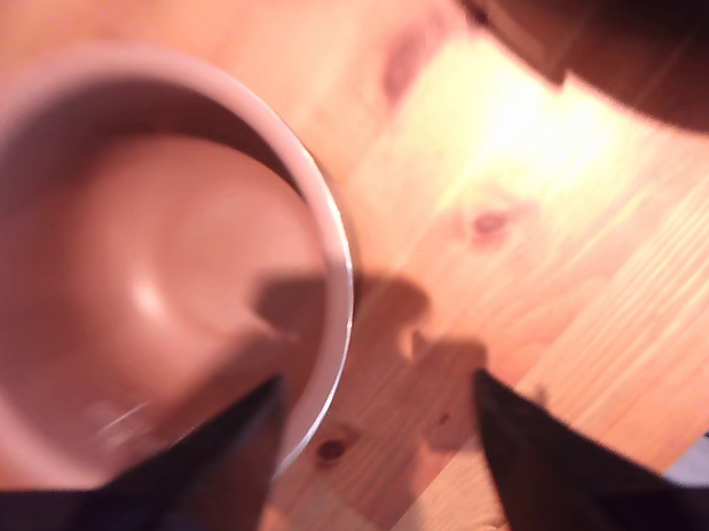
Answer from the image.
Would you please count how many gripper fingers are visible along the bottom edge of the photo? There are two gripper fingers visible along the bottom edge.
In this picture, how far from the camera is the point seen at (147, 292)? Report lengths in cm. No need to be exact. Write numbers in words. twenty-seven centimetres
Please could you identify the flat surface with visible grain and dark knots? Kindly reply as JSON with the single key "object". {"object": "wooden tabletop"}
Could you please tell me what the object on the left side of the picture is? It is a round, open container with a pale rim, like a bowl or pot.
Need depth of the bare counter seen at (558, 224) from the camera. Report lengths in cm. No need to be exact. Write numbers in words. twenty-five centimetres
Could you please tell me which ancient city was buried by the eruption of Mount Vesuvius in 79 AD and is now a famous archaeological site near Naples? The city was Pompeii.
